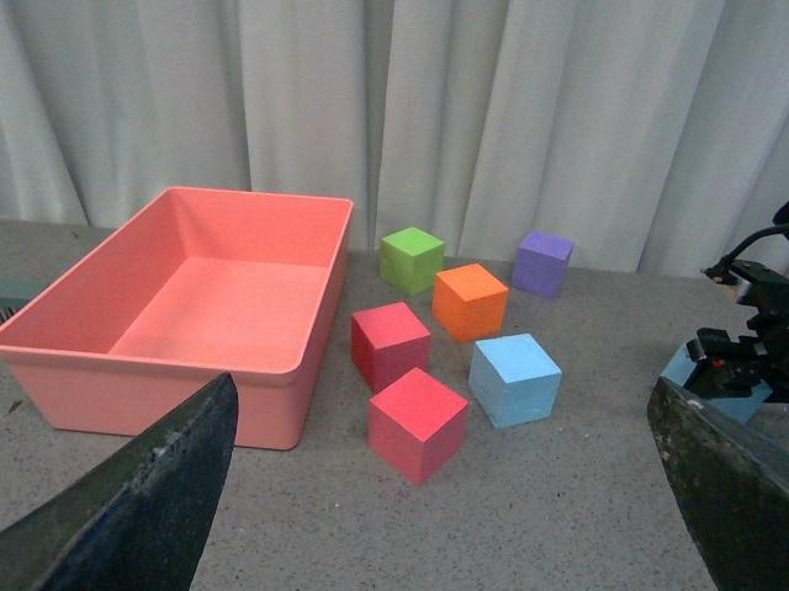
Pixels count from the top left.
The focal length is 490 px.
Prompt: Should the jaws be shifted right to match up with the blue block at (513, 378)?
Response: yep

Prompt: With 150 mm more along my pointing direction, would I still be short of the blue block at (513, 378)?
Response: yep

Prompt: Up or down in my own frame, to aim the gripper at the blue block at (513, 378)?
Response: down

